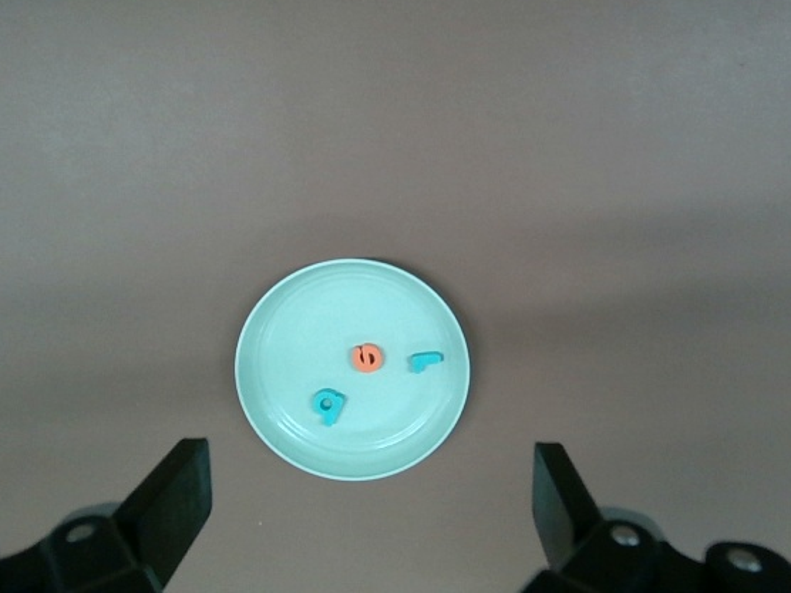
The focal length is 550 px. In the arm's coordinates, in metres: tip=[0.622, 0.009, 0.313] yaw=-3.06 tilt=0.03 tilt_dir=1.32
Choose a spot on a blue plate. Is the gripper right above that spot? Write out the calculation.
Blue plate: pixel (347, 423)
Going straight down, the gripper lands at: (400, 275)
Error right in the picture ≈ -0.049 m
Error up in the picture ≈ -0.137 m
Picture right, in the arm's axes = (cos(yaw), sin(yaw)) = (cos(-3.06), sin(-3.06)) = (-0.997, -0.082)
Picture up, in the arm's axes = (-sin(yaw), cos(yaw)) = (0.082, -0.997)
Move = error right × picture right + error up × picture up = -0.049 × (-0.997, -0.082) + (-0.137) × (0.082, -0.997) = (0.038, 0.141) m
Target = tip + move = (0.622, 0.009) + (0.038, 0.141) = (0.660, 0.150) m
Length of the move = √(0.038² + 0.141²) = 0.146 m
Lined up (within 0.02 m)? 0.146 ≥ 0.02, so no
